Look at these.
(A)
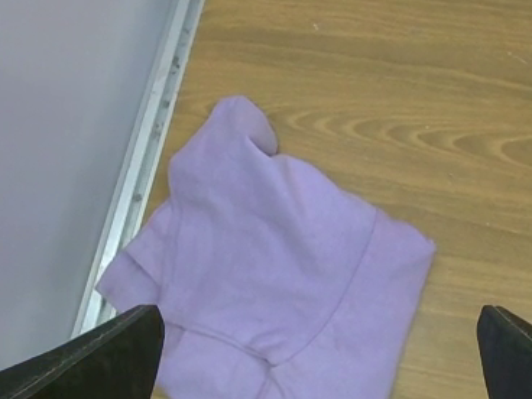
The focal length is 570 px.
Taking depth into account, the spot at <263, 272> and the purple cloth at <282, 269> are 1.3 centimeters apart.
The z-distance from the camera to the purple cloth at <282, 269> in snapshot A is 37.4 centimeters.
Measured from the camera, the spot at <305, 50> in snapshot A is 46.5 centimeters away.
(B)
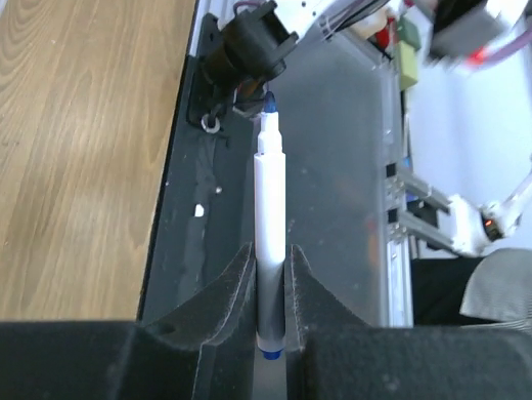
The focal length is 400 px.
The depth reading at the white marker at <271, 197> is 11.8 centimeters.
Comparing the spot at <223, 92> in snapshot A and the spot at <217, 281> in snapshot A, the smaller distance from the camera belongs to the spot at <217, 281> in snapshot A.
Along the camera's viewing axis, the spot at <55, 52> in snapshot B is 46.0 centimeters out.
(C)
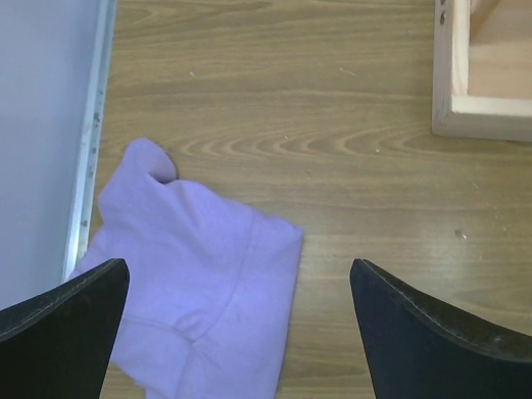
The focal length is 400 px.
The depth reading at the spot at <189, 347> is 33.6 centimeters.
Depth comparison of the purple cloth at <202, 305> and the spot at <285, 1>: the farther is the spot at <285, 1>.
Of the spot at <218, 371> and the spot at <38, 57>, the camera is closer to the spot at <218, 371>.
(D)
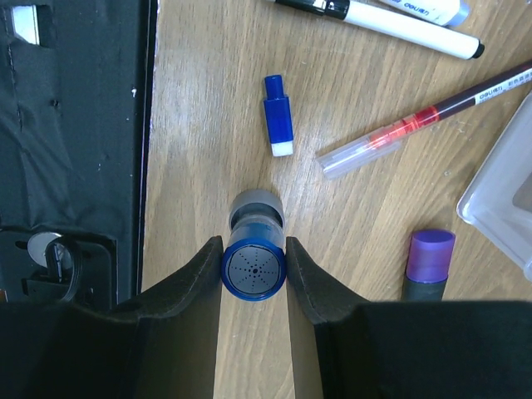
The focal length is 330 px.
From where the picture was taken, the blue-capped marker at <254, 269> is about 10.3 centimeters away.
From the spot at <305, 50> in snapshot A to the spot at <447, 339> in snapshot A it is 25.1 centimeters.
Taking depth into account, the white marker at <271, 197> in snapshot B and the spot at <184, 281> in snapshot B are 40.8 centimeters apart.
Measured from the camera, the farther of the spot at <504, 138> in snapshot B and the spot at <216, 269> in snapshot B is the spot at <504, 138> in snapshot B.
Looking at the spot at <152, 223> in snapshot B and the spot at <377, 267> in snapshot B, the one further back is the spot at <377, 267> in snapshot B.
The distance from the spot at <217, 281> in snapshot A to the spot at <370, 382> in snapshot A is 12.2 centimeters.
